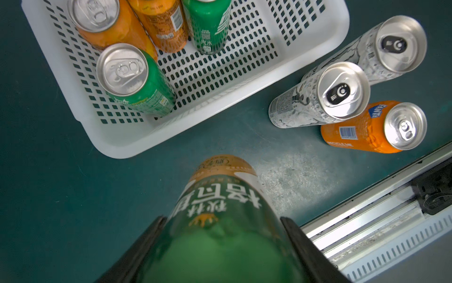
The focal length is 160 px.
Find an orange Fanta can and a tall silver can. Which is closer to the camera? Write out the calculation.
Orange Fanta can: pixel (388, 129), depth ≈ 19.1 cm
Tall silver can: pixel (330, 97), depth ≈ 15.8 cm
Compare the depths: 15.8 < 19.1
Answer: tall silver can
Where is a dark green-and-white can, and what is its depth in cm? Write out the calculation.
Position in the image: (134, 81)
Endpoints: (113, 98), (157, 66)
Size in the image = sqrt((157 - 113)^2 + (98 - 66)^2) = 54 px
Real size ≈ 5.8 cm
Depth = focal length * real size / size in the image = 160 * 5.8 / 54 = 17.2 cm
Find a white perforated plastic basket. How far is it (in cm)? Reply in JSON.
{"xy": [283, 33], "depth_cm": 28.3}
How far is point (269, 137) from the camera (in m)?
0.300
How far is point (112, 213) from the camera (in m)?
0.286
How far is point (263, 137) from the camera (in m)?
0.299
